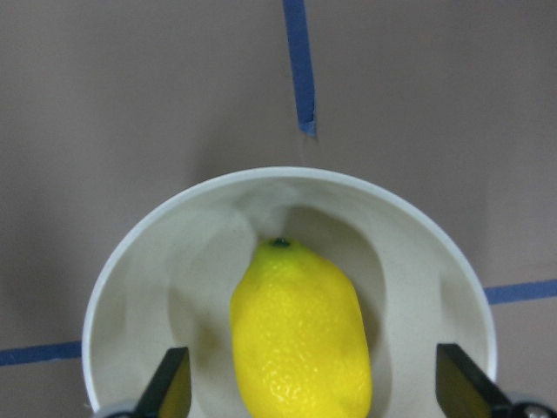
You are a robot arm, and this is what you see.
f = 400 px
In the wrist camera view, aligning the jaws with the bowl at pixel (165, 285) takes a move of 67 millimetres to the left and 18 millimetres up.
